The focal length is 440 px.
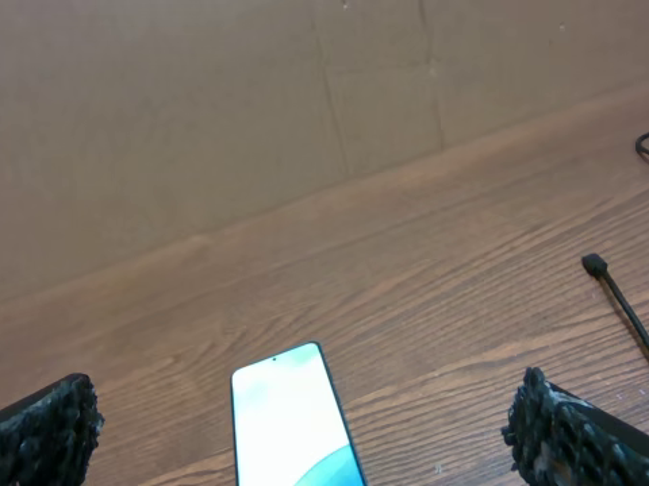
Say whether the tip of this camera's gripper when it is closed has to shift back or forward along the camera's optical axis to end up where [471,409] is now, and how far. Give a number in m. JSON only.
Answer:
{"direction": "forward", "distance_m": 0.181}

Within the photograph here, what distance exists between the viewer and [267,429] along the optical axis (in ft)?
0.953

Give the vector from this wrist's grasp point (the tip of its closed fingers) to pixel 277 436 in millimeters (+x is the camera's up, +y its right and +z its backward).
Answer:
(-92, -27, -189)

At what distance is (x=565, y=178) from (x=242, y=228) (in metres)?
0.395

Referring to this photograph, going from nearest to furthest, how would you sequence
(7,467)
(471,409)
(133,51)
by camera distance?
1. (7,467)
2. (471,409)
3. (133,51)

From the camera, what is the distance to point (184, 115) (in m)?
0.555

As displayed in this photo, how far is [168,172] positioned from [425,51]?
379 mm

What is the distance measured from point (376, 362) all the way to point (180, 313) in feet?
0.752

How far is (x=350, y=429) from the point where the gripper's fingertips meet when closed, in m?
0.210

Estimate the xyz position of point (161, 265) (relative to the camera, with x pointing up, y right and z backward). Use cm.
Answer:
(-2.9, -21.4, -56.9)

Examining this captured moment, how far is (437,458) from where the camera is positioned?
0.836 ft

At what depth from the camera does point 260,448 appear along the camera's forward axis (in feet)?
0.918

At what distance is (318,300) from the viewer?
16.24 inches

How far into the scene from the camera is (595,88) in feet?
2.184

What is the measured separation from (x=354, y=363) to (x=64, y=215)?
45.8cm

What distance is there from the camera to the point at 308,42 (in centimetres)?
55.4

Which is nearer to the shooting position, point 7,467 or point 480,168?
point 7,467

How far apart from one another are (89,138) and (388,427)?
1.617 ft

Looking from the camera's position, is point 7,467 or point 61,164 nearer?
point 7,467

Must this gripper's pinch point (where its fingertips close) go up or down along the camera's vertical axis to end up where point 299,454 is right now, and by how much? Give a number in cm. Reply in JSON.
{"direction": "down", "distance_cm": 9.7}

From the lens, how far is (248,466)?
27.1cm

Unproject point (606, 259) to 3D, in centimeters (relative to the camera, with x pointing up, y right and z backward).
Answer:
(-1.4, 22.8, -35.9)

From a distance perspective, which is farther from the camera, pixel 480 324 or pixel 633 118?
pixel 633 118

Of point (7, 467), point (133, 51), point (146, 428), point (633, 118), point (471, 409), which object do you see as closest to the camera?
point (7, 467)

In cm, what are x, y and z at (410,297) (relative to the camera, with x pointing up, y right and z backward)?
(-4.7, 7.4, -38.2)

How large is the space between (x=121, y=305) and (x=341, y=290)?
27.0 cm

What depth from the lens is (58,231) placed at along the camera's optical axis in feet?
1.899
